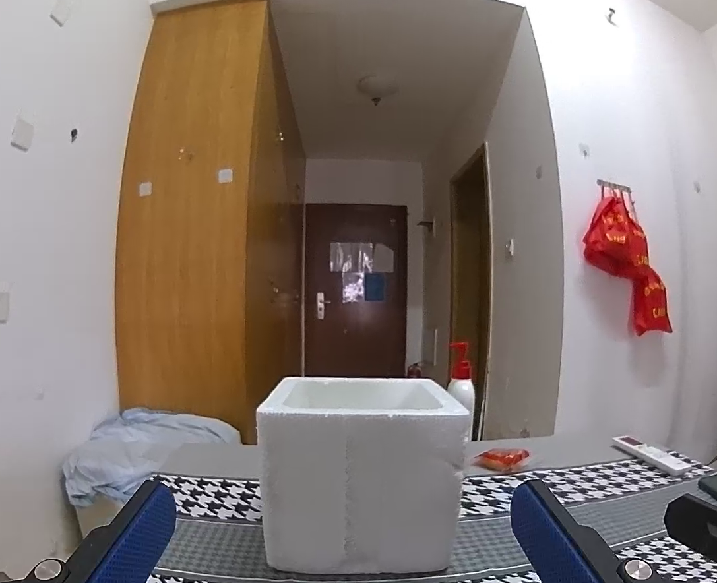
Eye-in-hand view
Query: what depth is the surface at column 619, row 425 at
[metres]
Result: The depth is 1.487 metres.
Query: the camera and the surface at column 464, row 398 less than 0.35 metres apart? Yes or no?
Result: no
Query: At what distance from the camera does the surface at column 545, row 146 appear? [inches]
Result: That's 64.0 inches.
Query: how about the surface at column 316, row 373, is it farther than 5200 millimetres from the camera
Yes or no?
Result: no
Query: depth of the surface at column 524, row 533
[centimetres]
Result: Close to 9.0 centimetres.
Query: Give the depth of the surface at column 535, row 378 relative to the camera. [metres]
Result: Looks like 1.695 metres.
